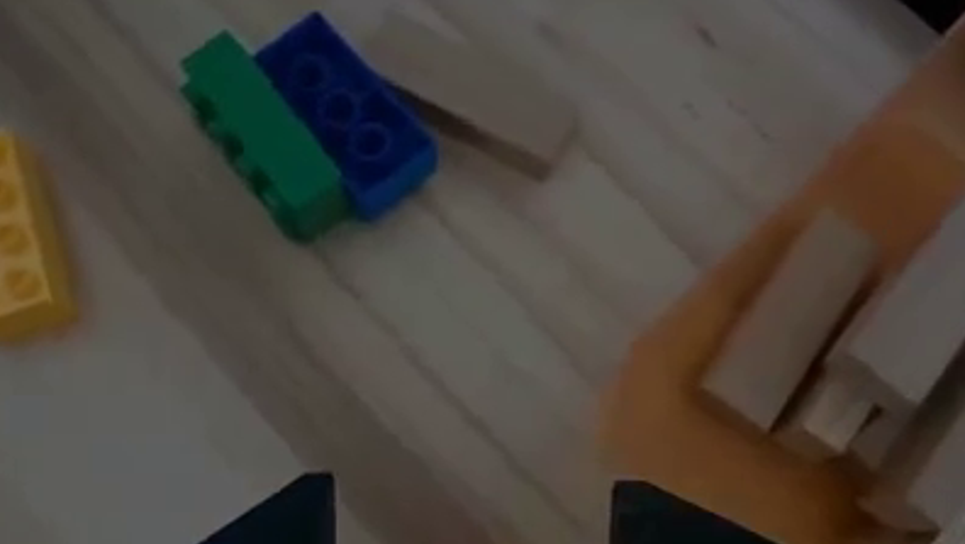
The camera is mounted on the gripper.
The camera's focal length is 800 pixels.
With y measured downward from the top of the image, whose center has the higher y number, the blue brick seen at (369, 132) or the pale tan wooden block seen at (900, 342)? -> the pale tan wooden block
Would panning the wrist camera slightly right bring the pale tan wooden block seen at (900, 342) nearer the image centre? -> yes
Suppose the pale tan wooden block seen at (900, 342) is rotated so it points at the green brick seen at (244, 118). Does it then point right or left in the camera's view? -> left
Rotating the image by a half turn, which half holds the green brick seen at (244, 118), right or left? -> right
